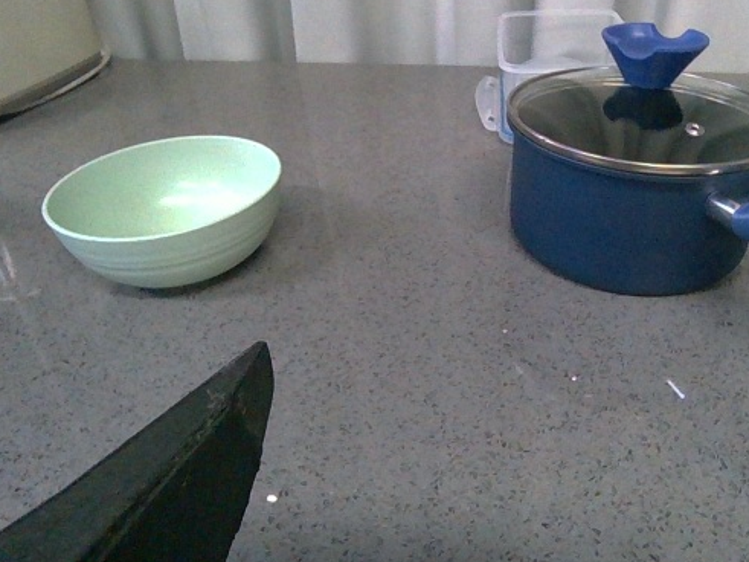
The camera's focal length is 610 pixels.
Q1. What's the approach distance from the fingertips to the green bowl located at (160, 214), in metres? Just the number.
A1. 0.293

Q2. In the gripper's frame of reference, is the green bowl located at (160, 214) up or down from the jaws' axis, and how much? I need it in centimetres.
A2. down: 13.8

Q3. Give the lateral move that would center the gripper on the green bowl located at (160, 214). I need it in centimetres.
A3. left: 22.0

